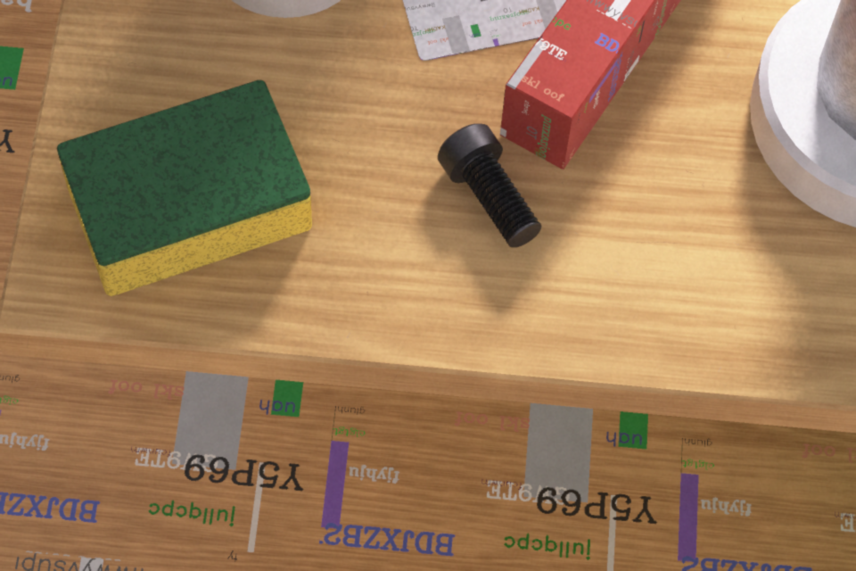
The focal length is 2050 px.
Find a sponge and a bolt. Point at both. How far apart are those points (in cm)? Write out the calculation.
Sponge: pixel (185, 186), depth ≈ 99.5 cm
Bolt: pixel (489, 181), depth ≈ 102.0 cm
Difference across the image ≈ 14.8 cm
Depth difference = 102.0 − 99.5 = 2.5 cm
Distance = √(difference across the image² + depth difference²) = √(14.8² + 2.5²) = 15.0 cm
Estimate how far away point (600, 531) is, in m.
1.711
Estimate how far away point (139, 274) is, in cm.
100.0
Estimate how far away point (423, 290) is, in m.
1.018
